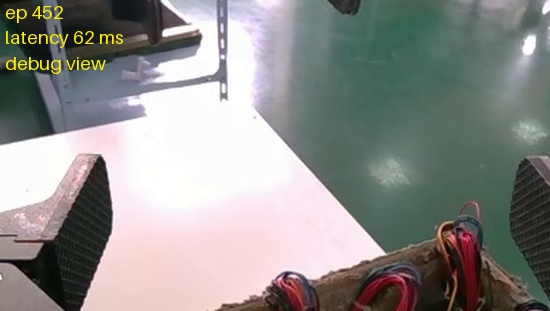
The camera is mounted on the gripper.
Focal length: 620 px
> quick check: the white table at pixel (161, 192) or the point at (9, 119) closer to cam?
the white table at pixel (161, 192)
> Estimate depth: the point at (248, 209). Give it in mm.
855 millimeters
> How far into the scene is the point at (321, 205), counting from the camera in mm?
860 millimeters
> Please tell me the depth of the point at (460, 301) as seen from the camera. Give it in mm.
439 millimeters
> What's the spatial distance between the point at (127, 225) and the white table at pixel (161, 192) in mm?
76 millimeters
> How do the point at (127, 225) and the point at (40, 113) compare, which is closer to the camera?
the point at (127, 225)
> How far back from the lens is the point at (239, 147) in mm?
971 millimeters
